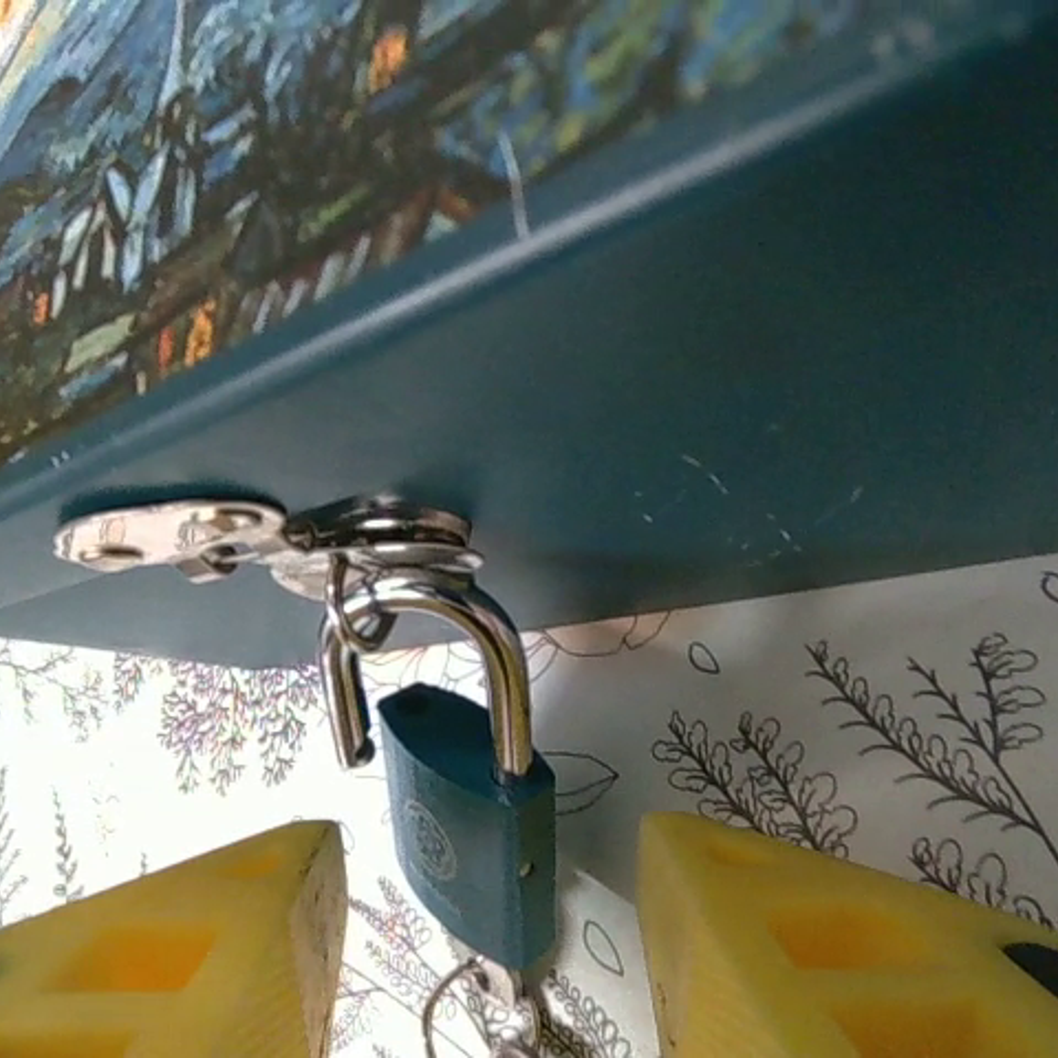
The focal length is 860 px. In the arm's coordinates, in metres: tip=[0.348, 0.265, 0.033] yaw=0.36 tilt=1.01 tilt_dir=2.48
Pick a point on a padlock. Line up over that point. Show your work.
Padlock: at (472, 827)
Going straight down, the gripper lands at: (493, 856)
Offset right in the image ≈ 0.002 m
Offset up in the image ≈ 0.002 m
Image right, in the arm's axes = (cos(yaw), sin(yaw)) = (cos(0.36), sin(0.36)) = (0.936, 0.352)
Image up, in the arm's axes = (-sin(yaw), cos(yaw)) = (-0.352, 0.936)
Move = offset right × image right + offset up × image up = 0.002 × (0.936, 0.352) + 0.002 × (-0.352, 0.936) = (0.001, 0.003) m
Goal = tip + move = (0.348, 0.265) + (0.001, 0.003) = (0.349, 0.268) m
Distance to move = √(0.001² + 0.003²) = 0.003 m
Lined up before moving (within 0.02 m)? 0.003 < 0.02, so yes
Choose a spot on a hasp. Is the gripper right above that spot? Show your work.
Hasp: at (192, 536)
Going straight down, the gripper lands at: (493, 856)
Offset right in the image ≈ 0.010 m (as if seen from straight overhead; perspective puts the point's pixel left of the landing spot)
Offset up in the image ≈ 0.022 m
Image right, in the arm's axes = (cos(yaw), sin(yaw)) = (cos(0.36), sin(0.36)) = (0.936, 0.352)
Image up, in the arm's axes = (-sin(yaw), cos(yaw)) = (-0.352, 0.936)
Move = offset right × image right + offset up × image up = 0.010 × (0.936, 0.352) + 0.022 × (-0.352, 0.936) = (0.002, 0.024) m
Goal = tip + move = (0.348, 0.265) + (0.002, 0.024) = (0.350, 0.289) m
Distance to move = √(0.002² + 0.024²) = 0.024 m
Lined up (within 0.02 m)? 0.024 ≥ 0.02, so no
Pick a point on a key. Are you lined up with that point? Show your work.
Key: at (499, 1021)
Going straight down, the gripper lands at: (493, 856)
Offset right in the image ≈ -0.015 m
Offset up in the image ≈ -0.021 m
Image right, in the arm's axes = (cos(yaw), sin(yaw)) = (cos(0.36), sin(0.36)) = (0.936, 0.352)
Image up, in the arm's axes = (-sin(yaw), cos(yaw)) = (-0.352, 0.936)
Move = offset right × image right + offset up × image up = -0.015 × (0.936, 0.352) + (-0.021) × (-0.352, 0.936) = (-0.007, -0.025) m
Goal = tip + move = (0.348, 0.265) + (-0.007, -0.025) = (0.341, 0.240) m
Distance to move = √((-0.007)² + (-0.025)²) = 0.026 m
Lined up (within 0.02 m)? 0.026 ≥ 0.02, so no
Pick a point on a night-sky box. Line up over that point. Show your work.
Night-sky box: at (697, 422)
Going straight down, the gripper lands at: (493, 856)
Offset right in the image ≈ 0.043 m
Offset up in the image ≈ 0.024 m
Image right, in the arm's axes = (cos(yaw), sin(yaw)) = (cos(0.36), sin(0.36)) = (0.936, 0.352)
Image up, in the arm's axes = (-sin(yaw), cos(yaw)) = (-0.352, 0.936)
Move = offset right × image right + offset up × image up = 0.043 × (0.936, 0.352) + 0.024 × (-0.352, 0.936) = (0.032, 0.038) m
Goal = tip + move = (0.348, 0.265) + (0.032, 0.038) = (0.380, 0.303) m
Distance to move = √(0.032² + 0.038²) = 0.050 m
Lined up before moving (within 0.02 m)? 0.050 ≥ 0.02, so no
